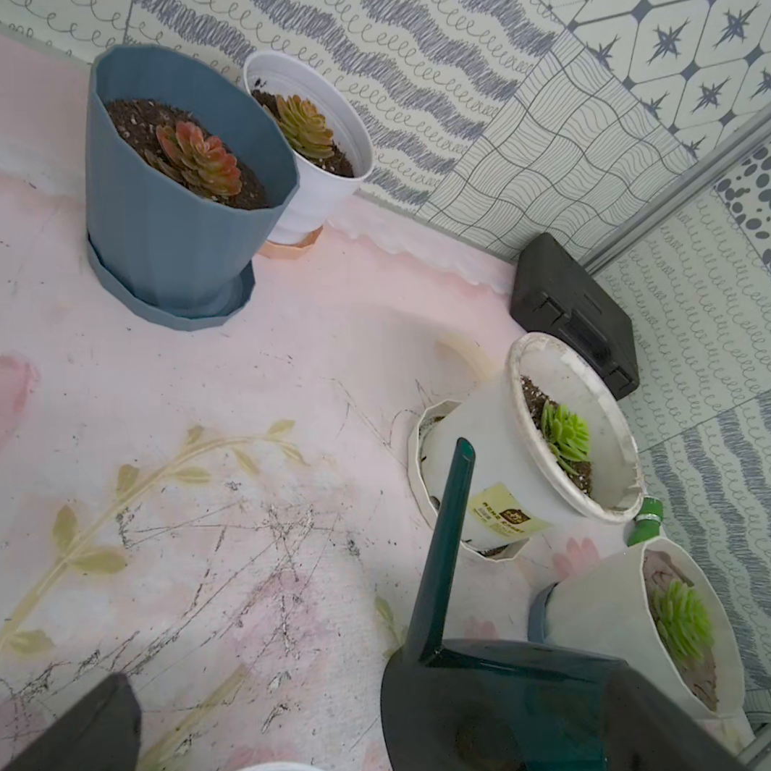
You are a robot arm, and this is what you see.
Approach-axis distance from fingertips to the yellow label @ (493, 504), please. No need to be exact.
28 cm.
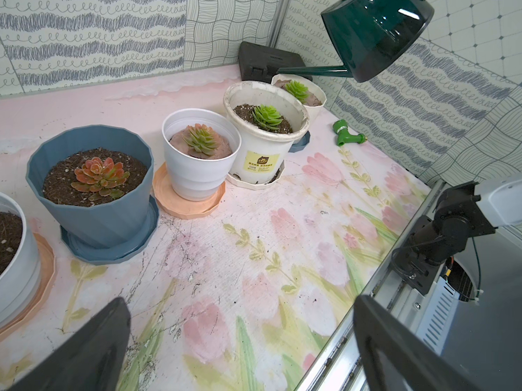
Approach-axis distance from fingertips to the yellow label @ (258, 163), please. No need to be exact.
35 cm.
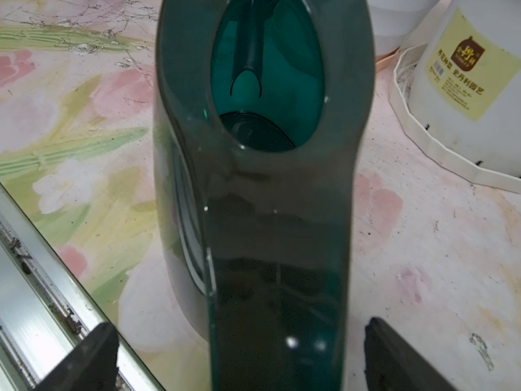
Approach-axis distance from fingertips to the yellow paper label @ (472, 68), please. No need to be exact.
15 cm.
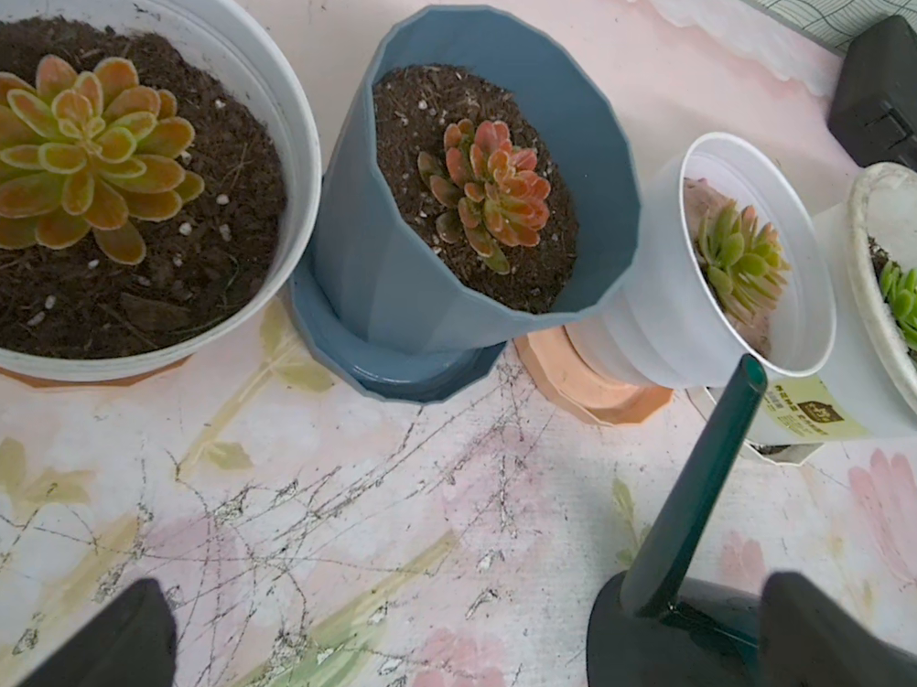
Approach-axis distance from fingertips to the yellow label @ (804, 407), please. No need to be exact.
25 cm.
